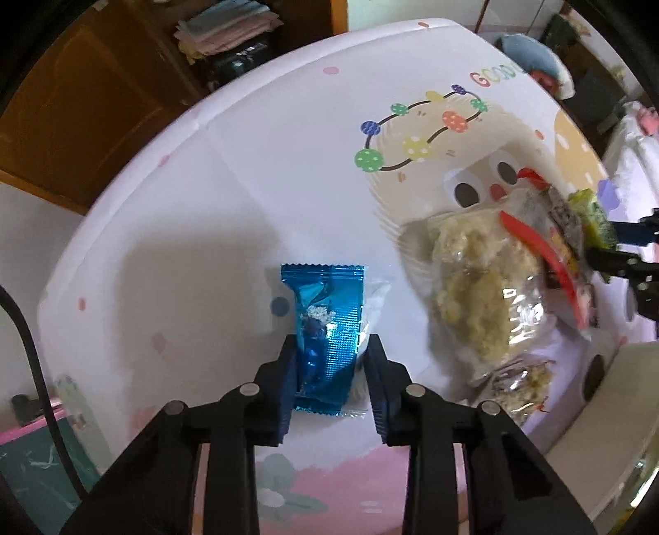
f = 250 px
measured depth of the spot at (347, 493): 4.4 inches
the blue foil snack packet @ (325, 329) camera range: 4.1 inches
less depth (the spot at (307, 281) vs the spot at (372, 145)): the spot at (307, 281)
